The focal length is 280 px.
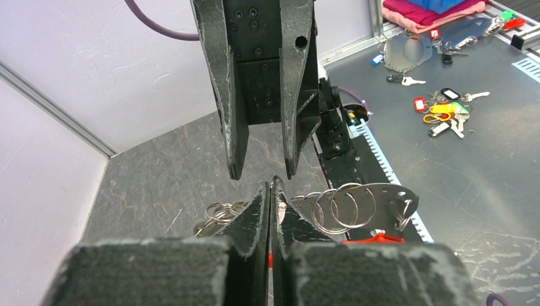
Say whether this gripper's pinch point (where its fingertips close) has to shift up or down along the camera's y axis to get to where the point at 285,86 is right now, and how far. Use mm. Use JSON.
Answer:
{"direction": "up", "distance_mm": 59}

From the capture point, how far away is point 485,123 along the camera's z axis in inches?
21.27

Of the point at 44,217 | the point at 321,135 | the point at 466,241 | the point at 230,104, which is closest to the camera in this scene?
the point at 230,104

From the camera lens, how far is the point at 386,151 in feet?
1.919

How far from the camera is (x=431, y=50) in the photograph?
72.2cm

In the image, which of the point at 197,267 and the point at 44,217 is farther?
the point at 44,217

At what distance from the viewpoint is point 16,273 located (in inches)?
24.99

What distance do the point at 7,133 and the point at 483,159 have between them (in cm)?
111.5

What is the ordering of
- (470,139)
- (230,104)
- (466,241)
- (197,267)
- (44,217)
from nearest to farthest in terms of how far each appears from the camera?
1. (197,267)
2. (230,104)
3. (466,241)
4. (470,139)
5. (44,217)

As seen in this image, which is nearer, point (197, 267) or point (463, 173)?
point (197, 267)

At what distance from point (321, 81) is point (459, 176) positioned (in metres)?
0.312

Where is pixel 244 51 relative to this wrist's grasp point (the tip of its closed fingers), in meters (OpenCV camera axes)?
(-0.019, -0.092, 0.047)

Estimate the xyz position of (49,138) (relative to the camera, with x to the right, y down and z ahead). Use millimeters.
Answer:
(-684, -47, 830)

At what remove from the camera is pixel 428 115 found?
0.596 meters

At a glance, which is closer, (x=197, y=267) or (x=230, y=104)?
(x=197, y=267)

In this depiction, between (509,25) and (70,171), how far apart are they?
4.223ft

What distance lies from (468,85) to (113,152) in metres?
1.118

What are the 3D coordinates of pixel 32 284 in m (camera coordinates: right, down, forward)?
(-0.579, 0.311, 0.653)

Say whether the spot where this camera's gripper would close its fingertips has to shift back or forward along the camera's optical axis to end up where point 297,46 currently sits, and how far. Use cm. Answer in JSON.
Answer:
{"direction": "forward", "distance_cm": 2.4}

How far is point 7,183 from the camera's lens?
0.682 metres

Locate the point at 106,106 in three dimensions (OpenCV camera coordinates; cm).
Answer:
(-54.9, -15.6, 89.5)

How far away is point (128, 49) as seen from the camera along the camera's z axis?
0.780 meters

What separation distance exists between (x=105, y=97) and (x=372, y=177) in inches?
32.89

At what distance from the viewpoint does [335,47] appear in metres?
0.871

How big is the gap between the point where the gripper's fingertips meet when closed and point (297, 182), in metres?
0.479

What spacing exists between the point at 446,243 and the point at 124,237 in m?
0.727

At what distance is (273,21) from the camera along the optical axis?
0.609 ft
